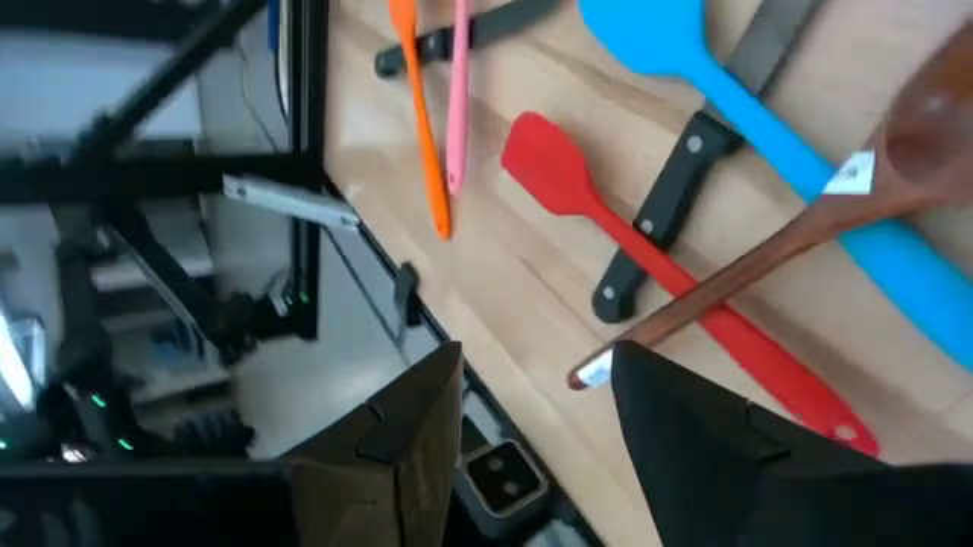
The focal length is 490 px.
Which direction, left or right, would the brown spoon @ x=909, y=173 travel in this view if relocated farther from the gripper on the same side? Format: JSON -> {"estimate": "right"}
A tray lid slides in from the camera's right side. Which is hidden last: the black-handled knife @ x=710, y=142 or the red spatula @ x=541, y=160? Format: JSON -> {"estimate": "the red spatula"}
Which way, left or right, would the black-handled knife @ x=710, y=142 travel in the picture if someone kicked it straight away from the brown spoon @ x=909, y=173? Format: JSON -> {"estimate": "left"}
